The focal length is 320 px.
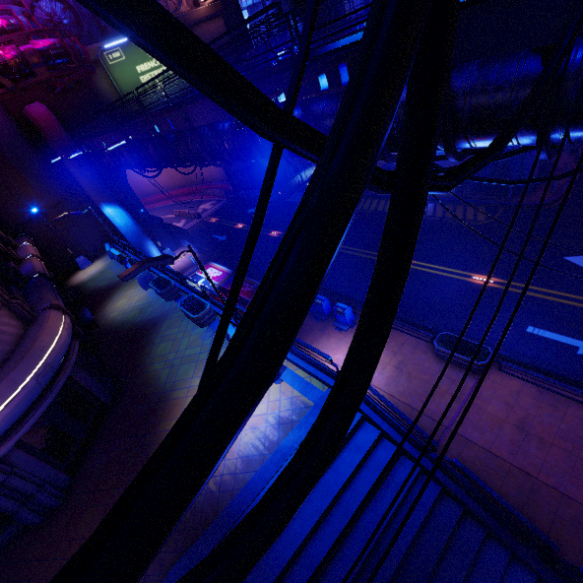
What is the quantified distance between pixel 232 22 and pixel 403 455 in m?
46.4

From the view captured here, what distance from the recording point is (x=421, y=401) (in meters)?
13.6

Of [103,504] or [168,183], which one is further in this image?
[168,183]

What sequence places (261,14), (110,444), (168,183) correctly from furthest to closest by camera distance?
1. (168,183)
2. (110,444)
3. (261,14)

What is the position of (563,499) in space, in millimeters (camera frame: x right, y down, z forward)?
(8396, 6420, 9854)

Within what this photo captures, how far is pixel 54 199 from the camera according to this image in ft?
88.7

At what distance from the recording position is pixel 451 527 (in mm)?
8610

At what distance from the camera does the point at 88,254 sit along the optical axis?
1149 inches

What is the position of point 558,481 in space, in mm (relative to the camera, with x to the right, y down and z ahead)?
(8556, 6063, 10223)

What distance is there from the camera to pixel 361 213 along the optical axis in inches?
1107

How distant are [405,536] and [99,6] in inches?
440

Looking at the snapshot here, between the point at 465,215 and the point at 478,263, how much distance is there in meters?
5.69

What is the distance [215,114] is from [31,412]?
36.3 feet

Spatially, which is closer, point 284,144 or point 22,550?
point 284,144

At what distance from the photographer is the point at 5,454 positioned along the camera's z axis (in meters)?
9.47

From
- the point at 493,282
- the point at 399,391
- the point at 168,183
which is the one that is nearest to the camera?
the point at 399,391

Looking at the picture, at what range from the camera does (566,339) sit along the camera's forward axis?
13.7m

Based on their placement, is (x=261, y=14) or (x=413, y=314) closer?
(x=261, y=14)

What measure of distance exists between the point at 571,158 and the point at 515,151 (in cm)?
2345

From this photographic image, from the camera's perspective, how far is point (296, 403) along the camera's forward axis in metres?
10.5

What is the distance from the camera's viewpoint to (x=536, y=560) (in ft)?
26.2

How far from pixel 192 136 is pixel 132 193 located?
72.6ft

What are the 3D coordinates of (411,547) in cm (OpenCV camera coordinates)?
(323, 689, 855)
